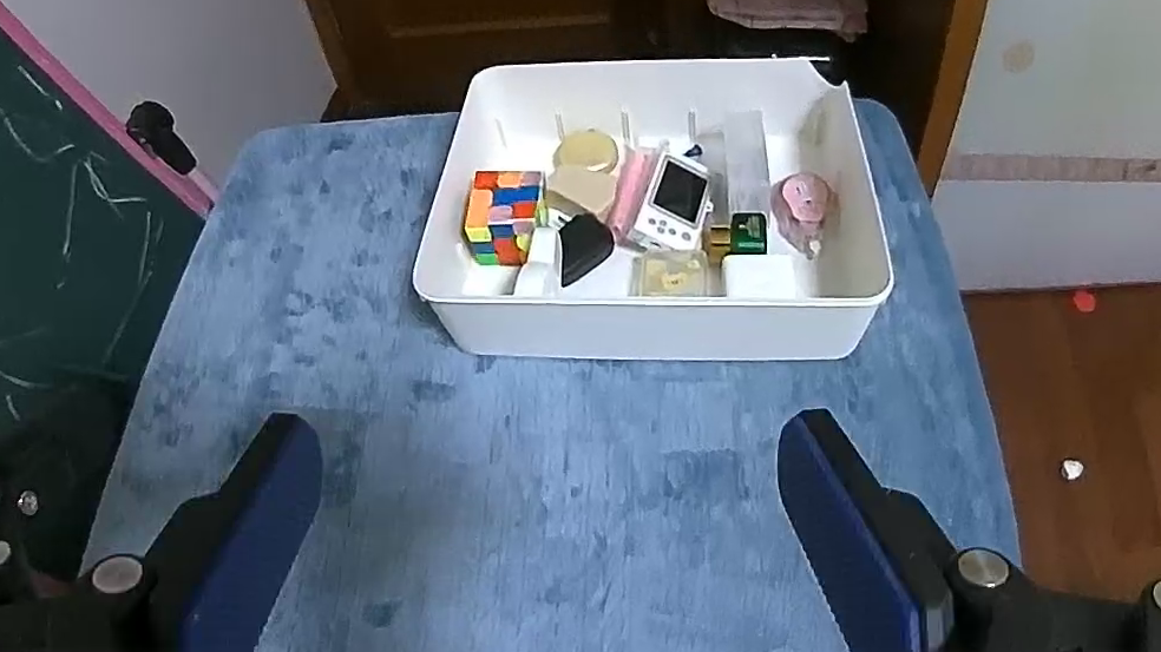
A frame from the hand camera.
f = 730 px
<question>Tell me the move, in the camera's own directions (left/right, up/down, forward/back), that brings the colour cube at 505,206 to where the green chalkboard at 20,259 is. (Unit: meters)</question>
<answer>Left: 0.48 meters, then down: 0.05 meters, then forward: 0.04 meters</answer>
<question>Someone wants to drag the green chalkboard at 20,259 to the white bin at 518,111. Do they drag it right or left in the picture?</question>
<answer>Right</answer>
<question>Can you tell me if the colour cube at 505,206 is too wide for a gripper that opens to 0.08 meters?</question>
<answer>No</answer>
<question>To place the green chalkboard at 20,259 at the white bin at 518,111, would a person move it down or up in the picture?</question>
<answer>Up</answer>
